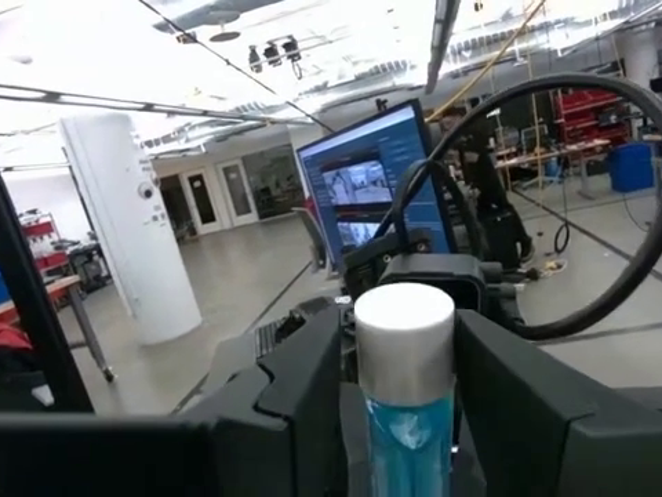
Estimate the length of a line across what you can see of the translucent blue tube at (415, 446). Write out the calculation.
True size: about 2.0 cm
Edges: (370, 448), (450, 445)
Size in pixels = sqrt((450 - 370)^2 + (448 - 445)^2) = 80 px
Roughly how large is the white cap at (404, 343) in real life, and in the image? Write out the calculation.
True size: about 2.9 cm
Edges: (404, 283), (404, 406)
Size in pixels = 406 - 283 = 123 px
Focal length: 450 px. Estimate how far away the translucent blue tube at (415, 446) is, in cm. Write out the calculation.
Distance from the camera = focal length * true size / size in pixels = 450 * 2.0 / 80 = 11.2 cm
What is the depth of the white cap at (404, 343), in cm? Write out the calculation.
Distance from the camera = focal length * true size / size in pixels = 450 * 2.9 / 123 = 10.6 cm
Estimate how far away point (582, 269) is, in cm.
389.4
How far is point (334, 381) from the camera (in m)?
0.09
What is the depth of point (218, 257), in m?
6.09
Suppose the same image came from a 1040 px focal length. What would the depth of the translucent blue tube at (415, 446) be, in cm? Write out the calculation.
Distance from the camera = focal length * true size / size in pixels = 1040 * 2.0 / 80 = 26.0 cm
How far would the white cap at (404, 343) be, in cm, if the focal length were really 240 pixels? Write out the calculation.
Distance from the camera = focal length * true size / size in pixels = 240 * 2.9 / 123 = 5.7 cm
